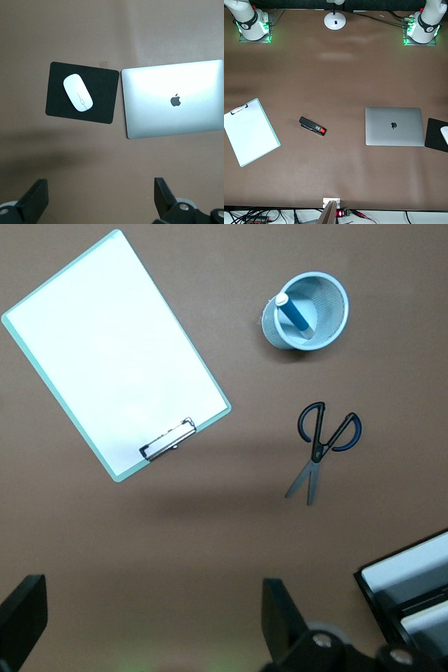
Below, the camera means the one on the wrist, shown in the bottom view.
Question: Lateral offset, tool tip to the blue marker at (x=292, y=314), in cm? Roughly is fine.
Answer: Right: 15 cm.

Question: How far must the end effector move forward until its tips are level with the blue marker at (x=292, y=314), in cm? Roughly is fine.
Answer: ~32 cm.

Question: How far is the blue marker at (x=292, y=314) from the tool's pointing line, up or down, in the wrist camera image, in cm? Roughly is fine.
Answer: Up: 20 cm.

